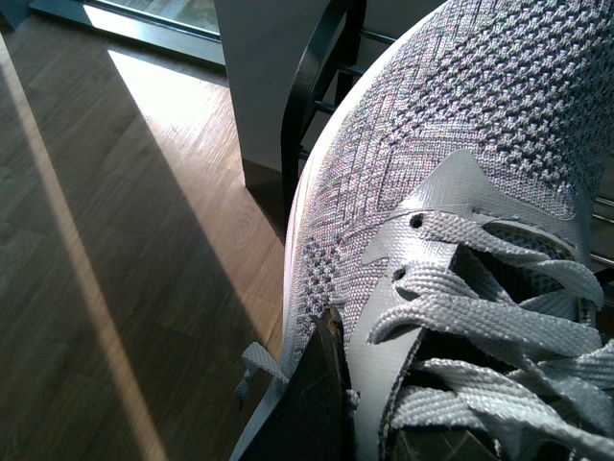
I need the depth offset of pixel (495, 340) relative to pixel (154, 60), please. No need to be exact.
-91 cm

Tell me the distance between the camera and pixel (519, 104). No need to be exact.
10 cm

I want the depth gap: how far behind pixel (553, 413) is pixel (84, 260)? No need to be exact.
68 cm

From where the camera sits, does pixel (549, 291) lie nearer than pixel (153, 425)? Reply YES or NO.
YES

